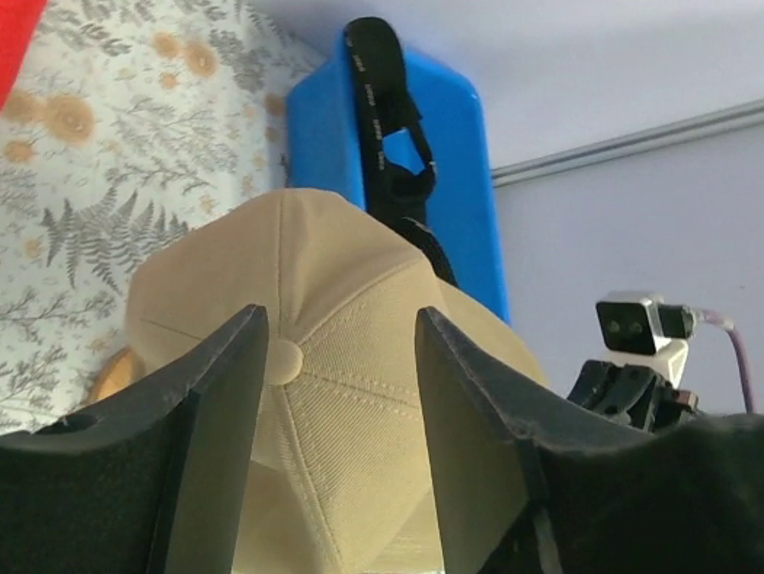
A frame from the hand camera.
In this photo, the way the round wooden disc at pixel (121,370) must go, left or right, to reach the tan hat at pixel (338,504) is right.
the depth move for the tan hat at pixel (338,504) to reach the round wooden disc at pixel (121,370), relative to the camera, is farther
